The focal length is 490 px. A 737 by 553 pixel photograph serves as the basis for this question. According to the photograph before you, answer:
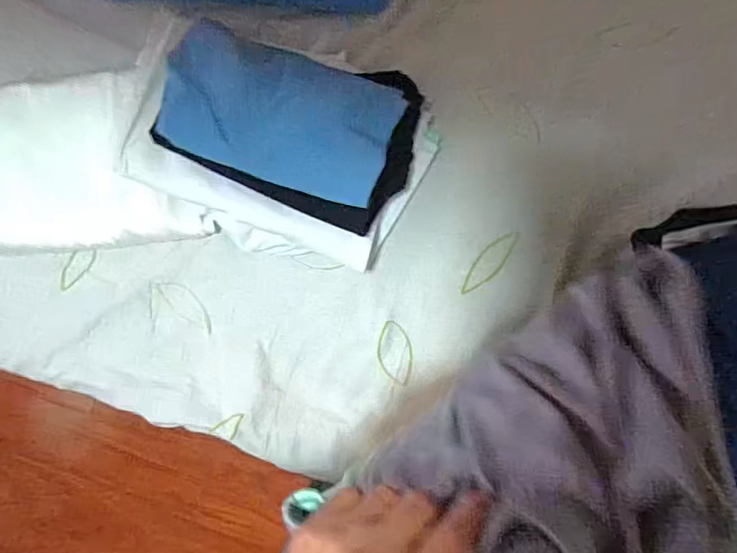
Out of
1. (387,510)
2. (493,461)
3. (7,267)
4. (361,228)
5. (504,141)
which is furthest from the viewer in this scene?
(7,267)

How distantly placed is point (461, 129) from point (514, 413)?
322 millimetres

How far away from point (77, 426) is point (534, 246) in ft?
3.125

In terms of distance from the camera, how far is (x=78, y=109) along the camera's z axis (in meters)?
0.509

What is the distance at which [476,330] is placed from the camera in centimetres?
53.5

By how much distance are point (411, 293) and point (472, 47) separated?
0.860 ft

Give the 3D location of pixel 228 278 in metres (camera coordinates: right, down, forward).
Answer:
(-0.160, 0.002, 0.549)

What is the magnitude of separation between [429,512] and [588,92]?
1.458 ft

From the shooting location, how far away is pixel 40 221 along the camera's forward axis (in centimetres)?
54.5

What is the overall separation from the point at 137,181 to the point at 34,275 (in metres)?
0.195

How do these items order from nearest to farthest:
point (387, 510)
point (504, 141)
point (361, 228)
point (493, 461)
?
point (387, 510) → point (493, 461) → point (361, 228) → point (504, 141)

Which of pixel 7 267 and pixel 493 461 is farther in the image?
pixel 7 267

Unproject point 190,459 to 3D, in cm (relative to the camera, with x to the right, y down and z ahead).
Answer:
(-39.6, 40.9, 106.4)

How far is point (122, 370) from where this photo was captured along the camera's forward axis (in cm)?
57.7

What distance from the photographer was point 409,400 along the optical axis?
21.26 inches

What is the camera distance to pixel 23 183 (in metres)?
0.532

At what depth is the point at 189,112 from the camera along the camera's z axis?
0.454m

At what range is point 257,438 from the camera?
0.547m

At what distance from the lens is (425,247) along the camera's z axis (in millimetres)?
527

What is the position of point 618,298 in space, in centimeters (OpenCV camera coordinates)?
(16.4, 1.5, 32.6)

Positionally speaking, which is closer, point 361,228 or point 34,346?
point 361,228

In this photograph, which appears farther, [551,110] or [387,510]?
[551,110]

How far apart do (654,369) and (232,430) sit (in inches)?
16.82
